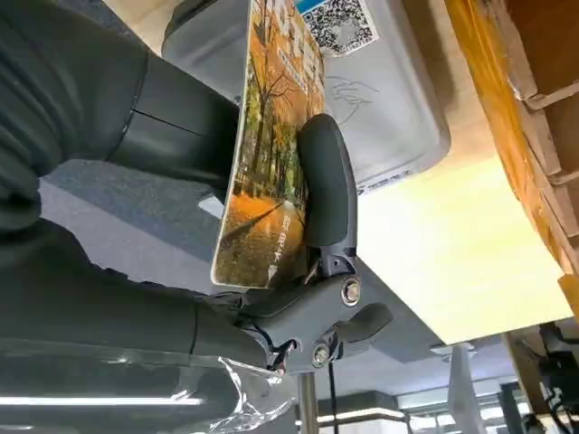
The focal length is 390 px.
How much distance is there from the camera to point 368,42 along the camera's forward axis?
0.141m

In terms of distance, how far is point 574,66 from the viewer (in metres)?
0.092

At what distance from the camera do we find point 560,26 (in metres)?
0.099

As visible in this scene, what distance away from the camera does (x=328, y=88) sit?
0.156 meters

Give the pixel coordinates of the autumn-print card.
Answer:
(270,154)

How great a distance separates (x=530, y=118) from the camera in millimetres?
105

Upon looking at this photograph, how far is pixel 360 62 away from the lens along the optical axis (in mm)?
147

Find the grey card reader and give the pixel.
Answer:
[381, 100]

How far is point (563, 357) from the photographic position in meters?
1.600

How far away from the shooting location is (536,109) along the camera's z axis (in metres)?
0.103
